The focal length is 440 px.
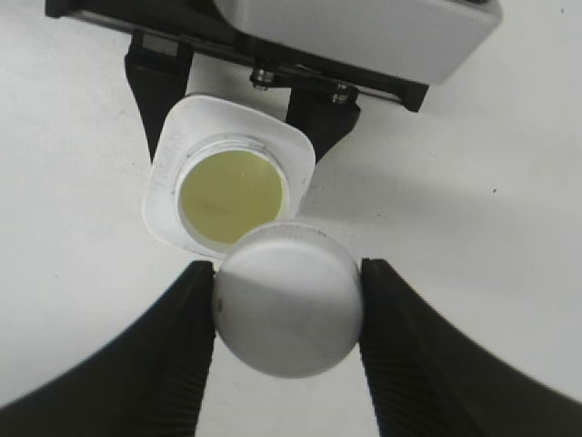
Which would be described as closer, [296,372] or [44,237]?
[296,372]

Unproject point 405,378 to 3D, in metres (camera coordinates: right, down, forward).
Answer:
(0.021, 0.033, 0.083)

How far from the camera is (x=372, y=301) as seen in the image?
105mm

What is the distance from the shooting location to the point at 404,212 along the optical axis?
0.293m

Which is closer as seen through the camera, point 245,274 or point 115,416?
point 115,416

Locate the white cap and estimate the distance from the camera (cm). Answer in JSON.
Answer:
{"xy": [288, 299], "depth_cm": 11.0}

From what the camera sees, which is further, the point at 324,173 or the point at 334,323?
the point at 324,173

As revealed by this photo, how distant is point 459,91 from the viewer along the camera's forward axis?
0.919 feet

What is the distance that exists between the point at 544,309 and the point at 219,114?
0.289 m

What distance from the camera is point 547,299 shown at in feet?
1.072

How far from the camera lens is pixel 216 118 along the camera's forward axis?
0.163m

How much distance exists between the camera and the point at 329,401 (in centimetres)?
31.7

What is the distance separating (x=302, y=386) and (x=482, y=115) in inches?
8.54

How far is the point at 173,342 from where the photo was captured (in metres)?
0.081

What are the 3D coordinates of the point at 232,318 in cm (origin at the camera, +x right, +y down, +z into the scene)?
(-1.5, 2.9, 11.3)

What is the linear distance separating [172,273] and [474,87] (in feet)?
0.723

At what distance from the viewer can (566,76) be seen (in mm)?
289

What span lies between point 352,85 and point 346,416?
0.240 metres
